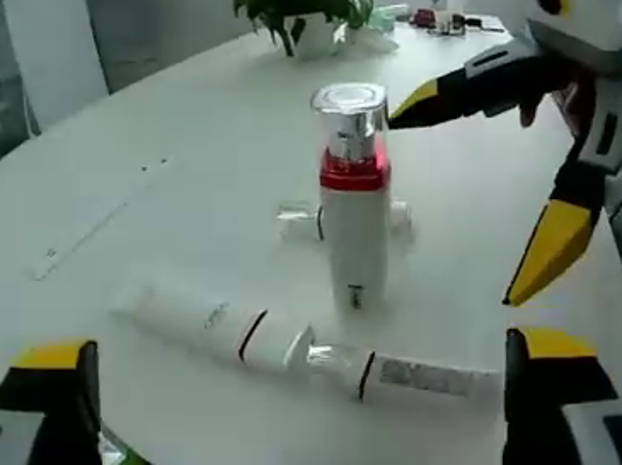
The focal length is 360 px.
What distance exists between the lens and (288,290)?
0.963ft

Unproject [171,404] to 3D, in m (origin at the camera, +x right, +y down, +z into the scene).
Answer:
(-0.095, 0.124, 0.219)

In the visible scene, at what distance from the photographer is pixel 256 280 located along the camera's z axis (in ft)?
1.00

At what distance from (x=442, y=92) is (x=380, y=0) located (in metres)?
2.25

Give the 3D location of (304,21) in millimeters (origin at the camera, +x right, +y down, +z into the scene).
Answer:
(-15, -528, 794)

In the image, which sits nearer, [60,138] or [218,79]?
[60,138]

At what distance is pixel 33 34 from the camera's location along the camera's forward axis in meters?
1.70

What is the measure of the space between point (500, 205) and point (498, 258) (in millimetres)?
79

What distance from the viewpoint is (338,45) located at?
89.7 centimetres

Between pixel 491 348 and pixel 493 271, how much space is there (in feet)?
0.25

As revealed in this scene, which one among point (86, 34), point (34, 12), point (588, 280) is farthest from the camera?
point (86, 34)

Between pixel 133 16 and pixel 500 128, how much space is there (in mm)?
3358

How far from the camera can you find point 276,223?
36.1 centimetres

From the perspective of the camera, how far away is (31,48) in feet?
5.68

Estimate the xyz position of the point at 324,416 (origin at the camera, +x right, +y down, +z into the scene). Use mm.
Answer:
(9, 118, 208)

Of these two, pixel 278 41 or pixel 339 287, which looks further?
pixel 278 41

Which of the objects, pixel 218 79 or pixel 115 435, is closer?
pixel 115 435

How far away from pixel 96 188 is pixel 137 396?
36.5 centimetres

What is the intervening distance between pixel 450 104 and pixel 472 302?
0.15m

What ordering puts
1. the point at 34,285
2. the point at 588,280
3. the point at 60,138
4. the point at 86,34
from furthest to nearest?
the point at 86,34, the point at 60,138, the point at 34,285, the point at 588,280

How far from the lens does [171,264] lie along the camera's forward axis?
1.086 ft

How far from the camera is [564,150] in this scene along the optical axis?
0.40 meters

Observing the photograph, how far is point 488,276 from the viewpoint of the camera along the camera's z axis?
27.2 cm
